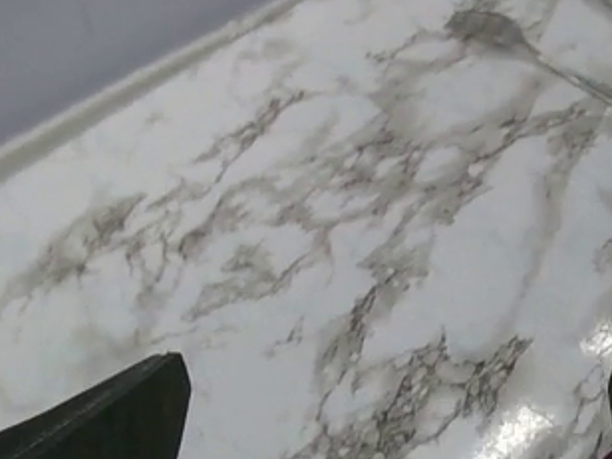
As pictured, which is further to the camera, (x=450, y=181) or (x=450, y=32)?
(x=450, y=32)

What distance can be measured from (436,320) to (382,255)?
0.059 m

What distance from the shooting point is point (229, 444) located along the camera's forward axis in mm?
462

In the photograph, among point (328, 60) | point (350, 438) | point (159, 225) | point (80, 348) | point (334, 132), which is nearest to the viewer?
point (350, 438)

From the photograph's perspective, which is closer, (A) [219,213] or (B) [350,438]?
(B) [350,438]

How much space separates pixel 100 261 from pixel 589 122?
36.9cm

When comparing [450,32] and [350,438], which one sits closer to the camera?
[350,438]

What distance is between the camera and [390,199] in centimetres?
54.9

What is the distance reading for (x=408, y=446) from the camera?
45.6cm

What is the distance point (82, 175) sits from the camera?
22.33 inches

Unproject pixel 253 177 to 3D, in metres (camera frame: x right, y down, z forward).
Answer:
(-0.035, -0.036, 0.562)

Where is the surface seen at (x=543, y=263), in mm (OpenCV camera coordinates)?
(163, 23, 518)

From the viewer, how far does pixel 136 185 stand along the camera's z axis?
56.1 cm

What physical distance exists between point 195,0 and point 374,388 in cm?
32.1

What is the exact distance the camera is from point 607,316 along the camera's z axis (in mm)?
495

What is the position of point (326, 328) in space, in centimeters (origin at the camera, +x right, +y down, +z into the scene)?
(1.4, 6.4, 49.9)

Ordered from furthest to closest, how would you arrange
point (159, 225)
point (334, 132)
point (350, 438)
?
point (334, 132), point (159, 225), point (350, 438)

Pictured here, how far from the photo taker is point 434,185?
55.4 cm

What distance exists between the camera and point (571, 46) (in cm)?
62.4

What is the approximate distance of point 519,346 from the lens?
1.597ft

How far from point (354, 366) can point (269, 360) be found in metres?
0.053

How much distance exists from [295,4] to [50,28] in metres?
0.199
